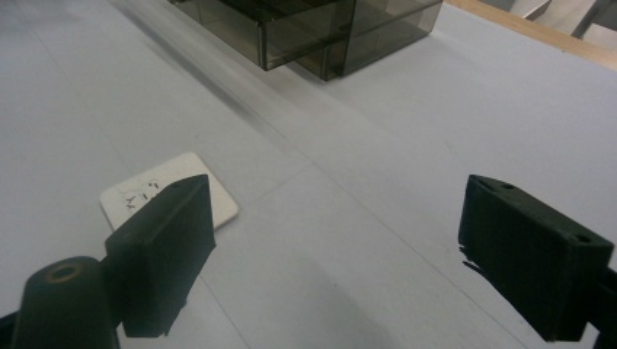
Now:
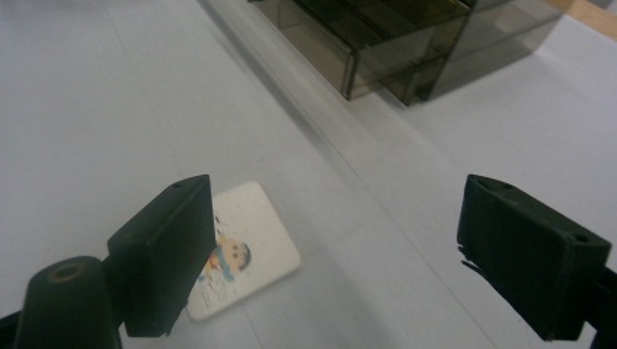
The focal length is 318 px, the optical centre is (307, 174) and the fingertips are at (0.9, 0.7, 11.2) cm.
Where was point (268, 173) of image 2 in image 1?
[204, 146]
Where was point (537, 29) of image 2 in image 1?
[424, 13]
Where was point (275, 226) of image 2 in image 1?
[212, 184]
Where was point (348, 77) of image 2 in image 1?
[261, 49]
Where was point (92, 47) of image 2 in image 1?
[22, 62]
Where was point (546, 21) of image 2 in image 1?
[430, 4]
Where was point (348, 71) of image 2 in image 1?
[260, 43]
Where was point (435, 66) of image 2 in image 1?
[342, 44]
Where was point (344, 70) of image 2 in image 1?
[257, 45]
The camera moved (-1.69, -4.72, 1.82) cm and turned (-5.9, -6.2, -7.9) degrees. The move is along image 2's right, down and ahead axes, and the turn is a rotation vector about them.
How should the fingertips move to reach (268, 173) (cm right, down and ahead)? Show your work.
Same point in image 1: (204, 146)
Lens distortion: small
Without the rotation = (204, 146) rotated by (5.9, 6.2, 7.9) degrees = (246, 102)
Shift in y = 102 - 173 = -71 px
Pixels from centre = 102 - 174 = -72 px
Depth = (focal length × move down - pixels from centre × move ahead) / shift = (318 × (-4.72) - (-72) × 1.82) / (-71) = (-1500.96 - (-131.04)) / (-71) = -1369.92 / (-71) = 19.3 cm
Right of the camera = (x - centre x) × depth / focal length = (268 - 307) × 19.3 / 318 = -2.4 cm
Down from the camera = (y - centre y) × depth / focal length = (173 - 174) × 19.3 / 318 = -0.1 cm
Offset = (right, down, depth) - fingertips = (-2.4, -0.1, 19.3) - (0.9, 0.7, 11.2) = (-3.3, -0.8, 8.1) cm
If I closed now, would that point be between the fingertips? no
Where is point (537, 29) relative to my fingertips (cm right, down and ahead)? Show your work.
Same point in image 1: (424, 13)
Lens distortion: small
Without the rotation = (424, 13) rotated by (5.9, 6.2, 7.9) degrees = (500, -18)
Shift in y = -18 - 29 = -47 px
Pixels from centre = -18 - 174 = -192 px
Depth = (focal length × move down - pixels from centre × move ahead) / shift = (318 × (-4.72) - (-192) × 1.82) / (-47) = (-1500.96 - (-349.44)) / (-47) = -1151.52 / (-47) = 24.5 cm
Right of the camera ≈ 17.9 cm
Down from the camera ≈ -11.3 cm
Offset = (right, down, depth) - fingertips = (17.9, -11.3, 24.5) - (0.9, 0.7, 11.2) = (17.0, -12.0, 13.3) cm
If I closed now, would that point be between the fingertips? no
